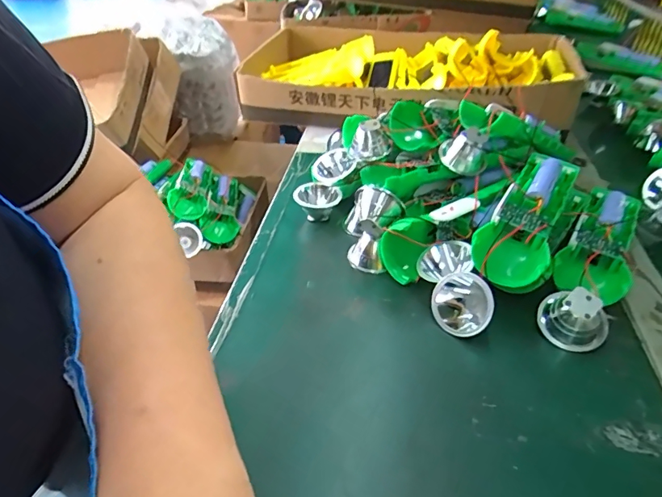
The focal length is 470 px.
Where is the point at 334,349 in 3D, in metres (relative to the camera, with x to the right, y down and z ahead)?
(0.002, 0.070, 0.322)

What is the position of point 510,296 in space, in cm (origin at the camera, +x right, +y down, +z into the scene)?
(13.7, 3.7, 35.7)

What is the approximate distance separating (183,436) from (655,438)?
25.5 cm

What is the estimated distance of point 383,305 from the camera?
359 mm

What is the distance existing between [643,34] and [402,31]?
2.698ft

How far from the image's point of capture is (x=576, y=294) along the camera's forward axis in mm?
312

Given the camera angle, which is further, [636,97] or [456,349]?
[636,97]

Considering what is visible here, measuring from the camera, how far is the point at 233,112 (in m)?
1.012

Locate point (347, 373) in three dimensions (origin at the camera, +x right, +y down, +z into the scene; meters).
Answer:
(0.011, 0.081, 0.304)

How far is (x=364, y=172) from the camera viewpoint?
17.46 inches

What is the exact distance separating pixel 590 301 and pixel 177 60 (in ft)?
2.806

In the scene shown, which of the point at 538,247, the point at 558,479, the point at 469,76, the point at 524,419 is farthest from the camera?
the point at 469,76

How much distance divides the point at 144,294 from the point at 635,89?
2.372ft

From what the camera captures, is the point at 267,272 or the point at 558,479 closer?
the point at 558,479

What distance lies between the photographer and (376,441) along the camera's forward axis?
0.265m

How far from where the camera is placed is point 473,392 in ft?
0.953

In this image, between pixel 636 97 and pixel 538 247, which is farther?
pixel 636 97

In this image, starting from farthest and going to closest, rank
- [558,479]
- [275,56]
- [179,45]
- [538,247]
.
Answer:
[179,45], [275,56], [538,247], [558,479]

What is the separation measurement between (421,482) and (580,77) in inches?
17.77

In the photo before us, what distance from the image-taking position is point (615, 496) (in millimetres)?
239

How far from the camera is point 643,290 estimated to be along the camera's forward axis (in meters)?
0.352

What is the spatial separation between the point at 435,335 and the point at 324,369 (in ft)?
0.278

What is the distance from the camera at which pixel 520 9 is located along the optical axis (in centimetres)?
69.2
